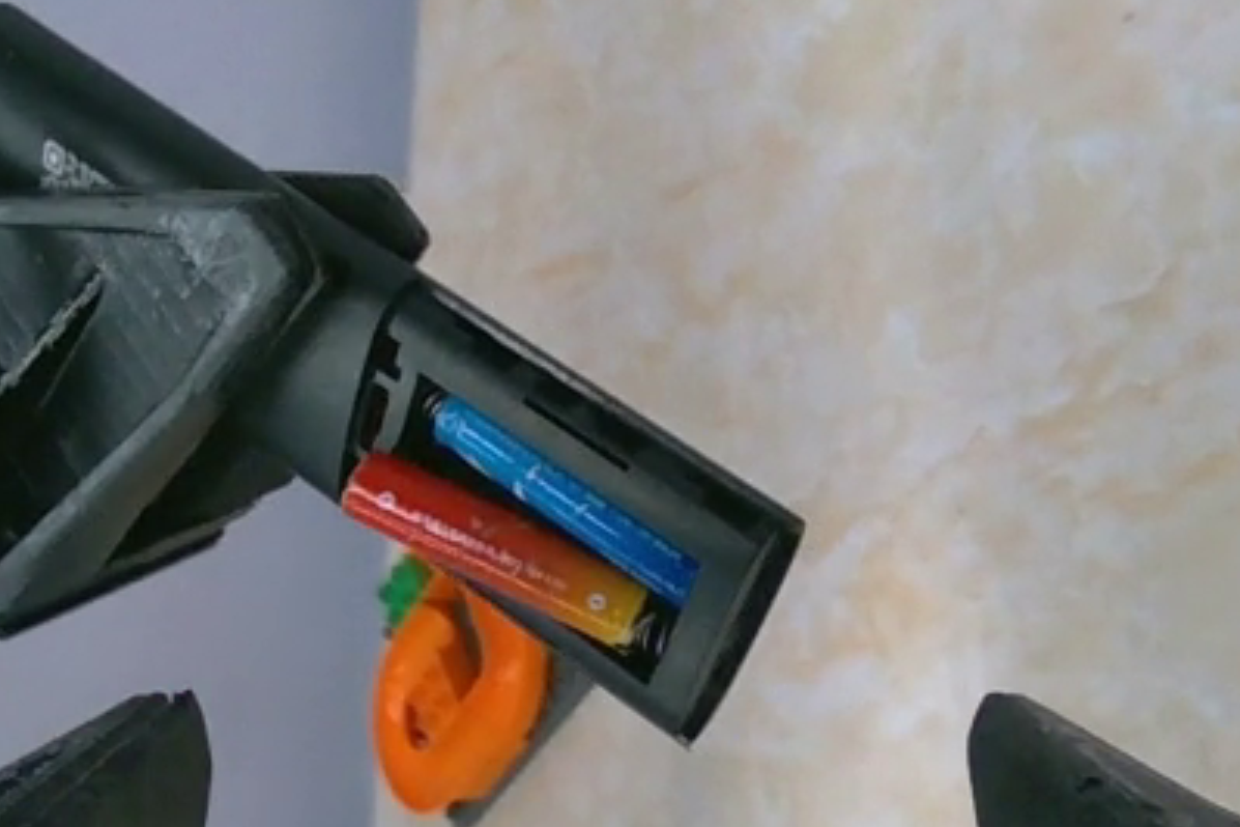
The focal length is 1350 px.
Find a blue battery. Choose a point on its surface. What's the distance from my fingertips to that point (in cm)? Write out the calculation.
Where the fingertips would meet: at (580, 723), depth ≈ 14.9 cm
Blue battery: at (473, 436), depth ≈ 17.5 cm
Forward = object depth - fingertip depth = 17.5 - 14.9 = 2.6 cm
Right of the fingertips ≈ -1.4 cm
Down from the fingertips ≈ -3.3 cm
Total distance = √(forward² + right² + down²) = √(2.6² + (-1.4)² + (-3.3)²) = 4.4 cm
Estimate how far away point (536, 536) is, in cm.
17.5
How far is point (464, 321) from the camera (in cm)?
17.5
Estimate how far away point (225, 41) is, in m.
0.772
